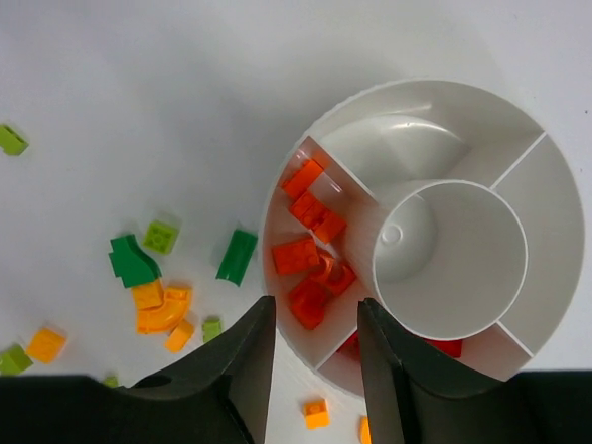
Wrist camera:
Question: In the approach direction, what's the distance between the fingertips and the orange curved brick seen at <160, 319>? A rough figure will do.
Answer: roughly 5 centimeters

Question: Along the tool's pointing axis, how far past the tip is the orange lego seen at <46, 344>? A rough figure will do.
Answer: roughly 4 centimeters

Question: Does reaching the orange curved brick seen at <160, 319> mean moving the hand left or right?
Answer: left

Question: Should the hand be moved left or right to match up with the orange lego seen at <46, 344>?
Answer: left

